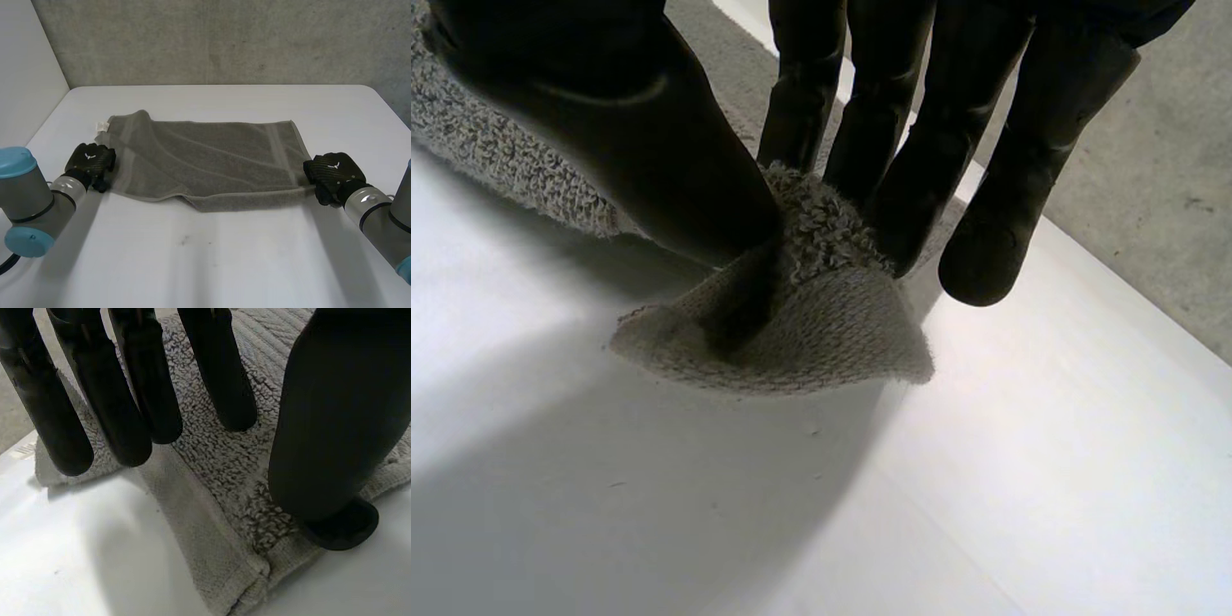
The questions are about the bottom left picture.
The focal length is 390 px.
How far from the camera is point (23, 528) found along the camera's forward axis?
0.798 ft

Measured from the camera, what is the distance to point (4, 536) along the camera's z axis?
25.0 cm

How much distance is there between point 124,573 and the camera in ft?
0.48

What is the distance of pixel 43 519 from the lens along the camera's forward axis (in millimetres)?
237
